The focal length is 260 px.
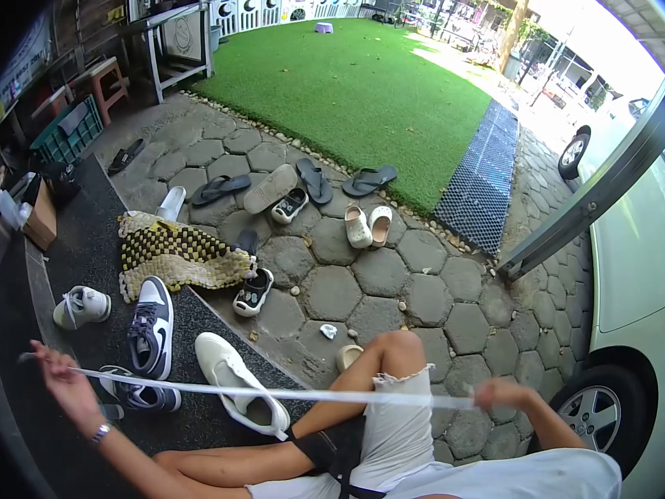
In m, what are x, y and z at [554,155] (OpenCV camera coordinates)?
(2.423, -1.077, 1.893)

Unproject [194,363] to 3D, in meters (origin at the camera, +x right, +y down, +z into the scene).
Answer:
(-0.353, 0.283, 0.533)

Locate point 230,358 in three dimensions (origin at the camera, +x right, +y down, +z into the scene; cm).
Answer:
(-23.0, 23.8, 49.8)

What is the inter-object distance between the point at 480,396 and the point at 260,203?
0.908 m

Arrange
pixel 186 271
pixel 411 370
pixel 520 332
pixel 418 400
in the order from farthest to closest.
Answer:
pixel 520 332 → pixel 186 271 → pixel 411 370 → pixel 418 400

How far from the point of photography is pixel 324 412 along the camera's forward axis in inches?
18.10

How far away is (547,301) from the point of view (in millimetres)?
944

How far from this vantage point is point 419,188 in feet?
3.591

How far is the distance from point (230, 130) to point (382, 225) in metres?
0.946

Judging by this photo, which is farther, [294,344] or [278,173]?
[278,173]

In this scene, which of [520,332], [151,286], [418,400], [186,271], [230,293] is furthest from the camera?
[520,332]

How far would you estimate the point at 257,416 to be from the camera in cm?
46.2

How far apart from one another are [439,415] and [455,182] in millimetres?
1065

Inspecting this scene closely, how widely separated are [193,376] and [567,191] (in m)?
2.817

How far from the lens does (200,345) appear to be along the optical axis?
512 millimetres

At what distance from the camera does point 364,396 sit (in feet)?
1.319

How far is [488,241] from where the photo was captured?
1.023m

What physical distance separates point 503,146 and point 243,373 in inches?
85.31

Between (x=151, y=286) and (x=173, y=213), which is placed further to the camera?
(x=173, y=213)

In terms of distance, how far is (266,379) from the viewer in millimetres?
551

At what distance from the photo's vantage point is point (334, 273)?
88.4 centimetres

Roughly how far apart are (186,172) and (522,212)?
184.2 centimetres
